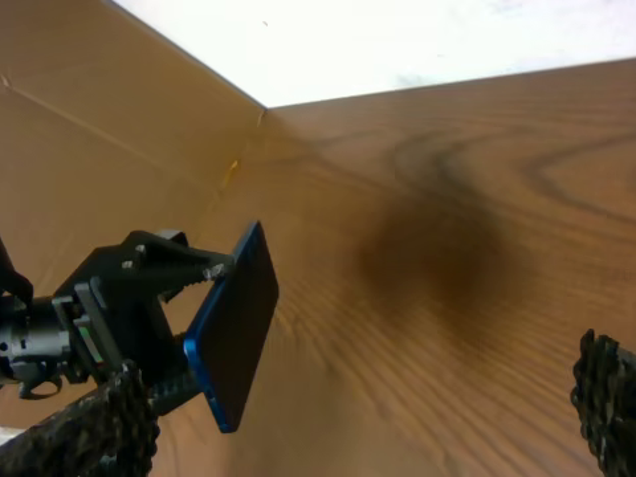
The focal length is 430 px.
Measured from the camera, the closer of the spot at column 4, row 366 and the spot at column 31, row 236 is the spot at column 4, row 366.
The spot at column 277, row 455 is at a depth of 0.45 m.
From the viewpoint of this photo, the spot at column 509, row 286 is 0.32 m away.
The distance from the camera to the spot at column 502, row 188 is 0.37 m.
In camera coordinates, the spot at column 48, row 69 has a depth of 0.77 m.
